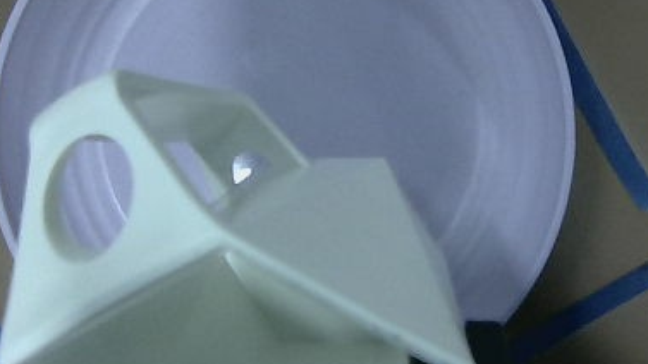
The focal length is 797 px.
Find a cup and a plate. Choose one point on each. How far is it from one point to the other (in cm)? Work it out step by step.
Cup: at (234, 321), depth ≈ 18.9 cm
Plate: at (330, 42), depth ≈ 27.9 cm
Offset across the image ≈ 7.2 cm
Depth offset = 27.9 - 18.9 = 9.0 cm
Straight-line distance = √(offset across the image² + depth offset²) = √(7.2² + 9.0²) = 11.5 cm
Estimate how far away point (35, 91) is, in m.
0.264
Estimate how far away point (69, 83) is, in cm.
26.9
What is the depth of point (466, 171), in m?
0.286
